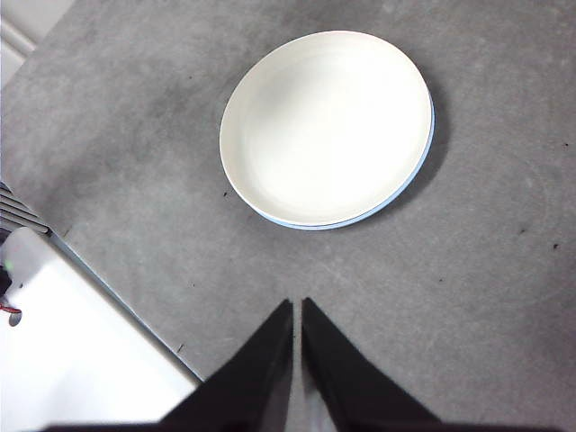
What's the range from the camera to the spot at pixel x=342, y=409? about 2.7 in
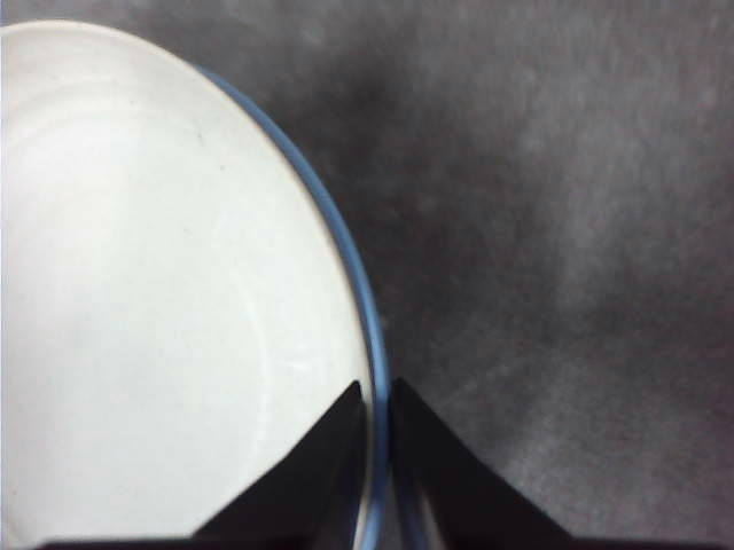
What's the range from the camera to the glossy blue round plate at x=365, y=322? about 4.6 in
